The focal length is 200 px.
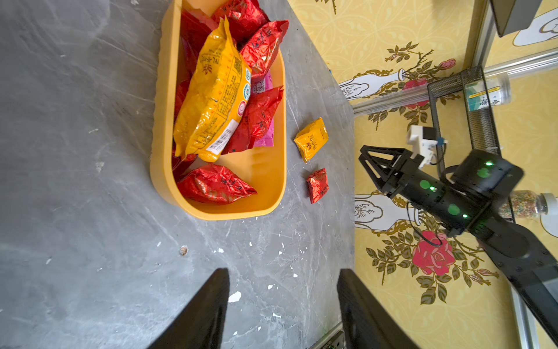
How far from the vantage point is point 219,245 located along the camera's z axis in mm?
260

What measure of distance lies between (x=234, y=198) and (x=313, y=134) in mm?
273

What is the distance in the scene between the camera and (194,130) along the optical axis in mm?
160

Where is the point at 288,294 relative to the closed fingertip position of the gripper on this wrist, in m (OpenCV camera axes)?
(0.016, 0.172, 0.275)

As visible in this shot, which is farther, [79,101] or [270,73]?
[270,73]

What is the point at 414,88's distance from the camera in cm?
75.6

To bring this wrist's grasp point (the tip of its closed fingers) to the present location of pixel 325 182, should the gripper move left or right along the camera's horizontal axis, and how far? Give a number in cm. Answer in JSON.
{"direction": "right", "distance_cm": 11.3}

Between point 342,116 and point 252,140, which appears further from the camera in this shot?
point 342,116

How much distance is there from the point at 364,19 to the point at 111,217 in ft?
2.206

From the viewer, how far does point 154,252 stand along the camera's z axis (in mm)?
199

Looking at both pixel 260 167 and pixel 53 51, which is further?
pixel 260 167

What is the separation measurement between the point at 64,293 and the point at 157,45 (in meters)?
0.230

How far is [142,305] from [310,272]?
338mm

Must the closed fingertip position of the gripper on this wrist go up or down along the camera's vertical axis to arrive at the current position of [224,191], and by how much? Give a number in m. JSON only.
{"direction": "up", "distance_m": 0.028}

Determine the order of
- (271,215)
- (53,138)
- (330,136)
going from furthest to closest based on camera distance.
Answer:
(330,136), (271,215), (53,138)

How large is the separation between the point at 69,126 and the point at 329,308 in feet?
1.932

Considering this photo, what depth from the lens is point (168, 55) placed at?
0.169 metres

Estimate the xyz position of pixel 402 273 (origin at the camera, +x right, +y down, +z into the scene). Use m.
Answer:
(0.421, 0.335, 0.669)

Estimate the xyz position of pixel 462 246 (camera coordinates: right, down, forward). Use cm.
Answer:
(56.3, 22.3, 59.8)

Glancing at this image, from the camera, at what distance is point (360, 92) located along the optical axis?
80.7 cm

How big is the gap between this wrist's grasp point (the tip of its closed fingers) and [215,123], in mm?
133

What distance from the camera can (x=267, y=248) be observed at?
0.335m

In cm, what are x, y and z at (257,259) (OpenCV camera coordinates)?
(-3.6, 13.5, 31.2)

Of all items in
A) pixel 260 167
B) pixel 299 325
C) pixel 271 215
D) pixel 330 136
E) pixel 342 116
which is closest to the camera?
pixel 260 167

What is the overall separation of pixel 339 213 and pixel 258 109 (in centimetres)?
49.6

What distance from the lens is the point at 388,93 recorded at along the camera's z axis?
801 mm

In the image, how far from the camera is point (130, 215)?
0.184 m
